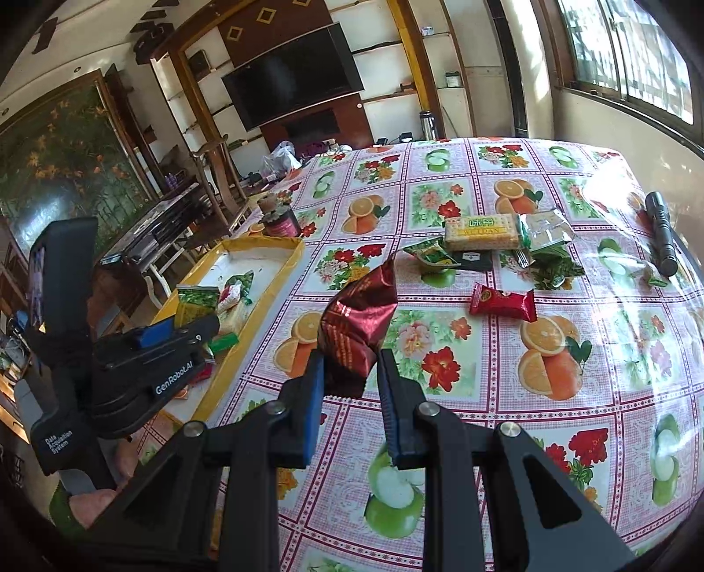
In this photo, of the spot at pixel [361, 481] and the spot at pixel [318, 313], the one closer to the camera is the spot at pixel [361, 481].
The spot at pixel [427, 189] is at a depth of 40 centimetres.
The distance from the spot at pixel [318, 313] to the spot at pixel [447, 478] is 27 centimetres.
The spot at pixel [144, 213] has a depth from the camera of 245 centimetres.
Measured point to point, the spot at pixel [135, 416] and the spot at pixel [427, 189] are 44 centimetres apart.
